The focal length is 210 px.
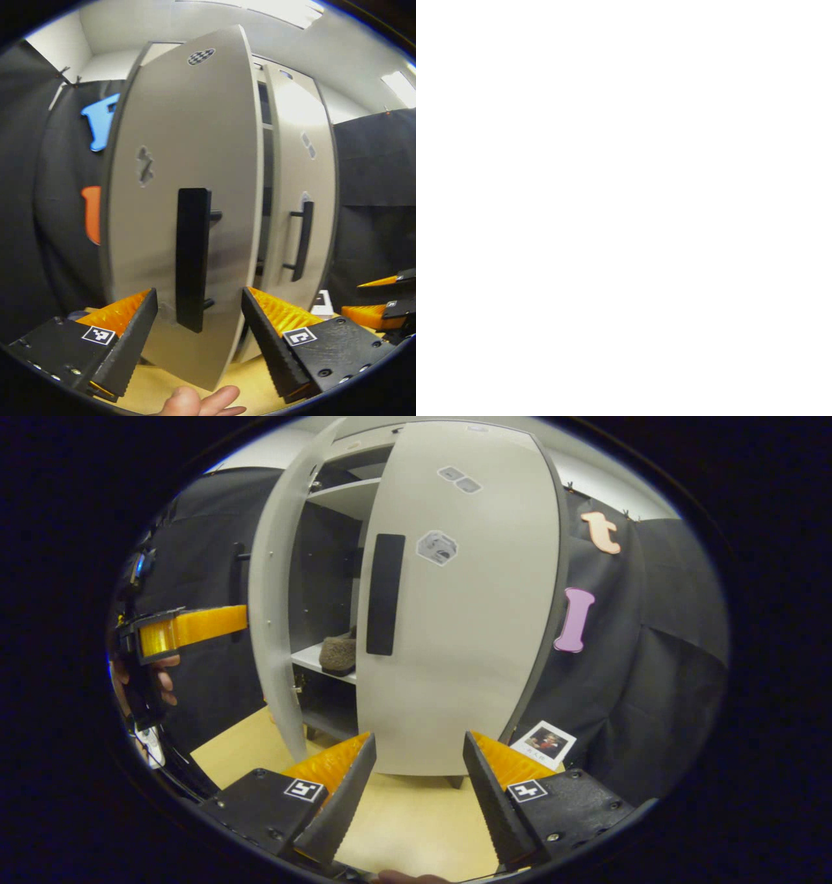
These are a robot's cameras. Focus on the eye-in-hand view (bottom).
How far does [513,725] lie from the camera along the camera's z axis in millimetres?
299

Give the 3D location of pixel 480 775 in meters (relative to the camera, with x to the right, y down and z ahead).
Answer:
(0.035, 0.076, 0.094)

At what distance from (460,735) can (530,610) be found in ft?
0.78

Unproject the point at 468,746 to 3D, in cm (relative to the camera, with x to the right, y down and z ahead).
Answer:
(3.6, 7.2, 12.9)

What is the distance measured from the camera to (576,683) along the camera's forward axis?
0.71 meters

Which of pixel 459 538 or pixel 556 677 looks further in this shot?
pixel 556 677

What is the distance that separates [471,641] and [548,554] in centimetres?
16.0

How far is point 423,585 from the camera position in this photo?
21.3 cm

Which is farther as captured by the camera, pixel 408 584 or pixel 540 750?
pixel 540 750

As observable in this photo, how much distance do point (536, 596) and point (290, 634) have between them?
1.610 feet

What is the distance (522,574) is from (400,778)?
0.58 m

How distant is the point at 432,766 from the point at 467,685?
222 millimetres

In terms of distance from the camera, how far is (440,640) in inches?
9.46

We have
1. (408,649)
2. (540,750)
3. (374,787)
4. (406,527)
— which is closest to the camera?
(406,527)

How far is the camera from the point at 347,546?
0.53 m

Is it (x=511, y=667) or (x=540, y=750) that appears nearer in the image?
(x=511, y=667)

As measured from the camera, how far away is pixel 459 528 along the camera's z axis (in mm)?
182

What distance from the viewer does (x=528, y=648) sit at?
0.24 meters

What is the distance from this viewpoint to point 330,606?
0.55 meters

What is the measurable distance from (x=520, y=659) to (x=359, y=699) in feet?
0.75

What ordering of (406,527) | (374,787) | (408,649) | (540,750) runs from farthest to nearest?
1. (540,750)
2. (374,787)
3. (408,649)
4. (406,527)

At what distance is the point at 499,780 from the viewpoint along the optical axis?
0.255ft

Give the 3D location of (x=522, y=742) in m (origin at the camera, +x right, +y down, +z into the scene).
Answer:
(0.346, 0.326, 0.564)
